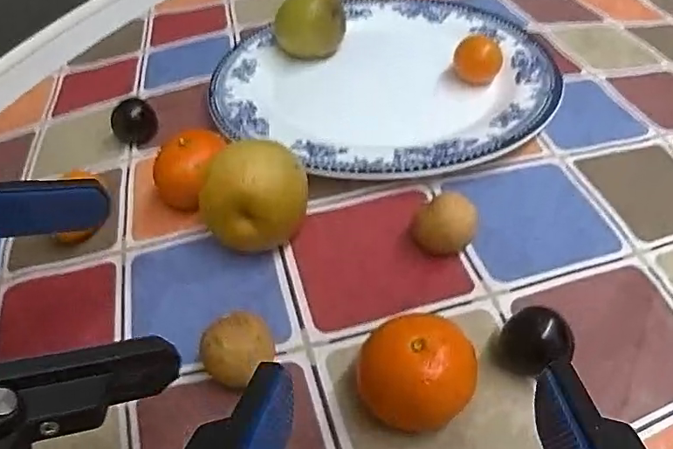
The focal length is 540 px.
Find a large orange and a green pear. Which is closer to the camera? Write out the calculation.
Large orange: at (417, 370), depth ≈ 16.0 cm
Green pear: at (308, 23), depth ≈ 32.2 cm
Compare the depths: 16.0 < 32.2
Closer: large orange
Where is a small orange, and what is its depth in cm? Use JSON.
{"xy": [478, 58], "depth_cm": 31.2}
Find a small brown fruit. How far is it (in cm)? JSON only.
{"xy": [236, 348], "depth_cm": 17.3}
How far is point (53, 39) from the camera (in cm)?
41.6
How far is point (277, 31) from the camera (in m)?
0.33
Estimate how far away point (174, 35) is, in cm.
39.2
